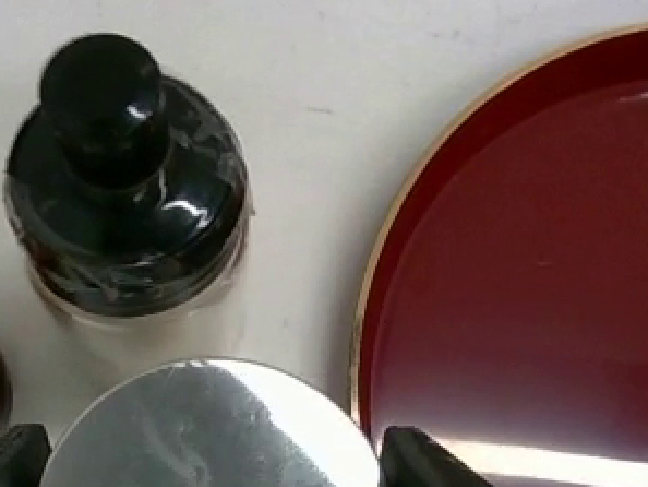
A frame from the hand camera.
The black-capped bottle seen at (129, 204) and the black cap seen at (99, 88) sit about 2.9 centimetres from each other.
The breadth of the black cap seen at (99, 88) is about 2.4 centimetres.
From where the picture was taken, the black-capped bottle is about 18.8 centimetres away.
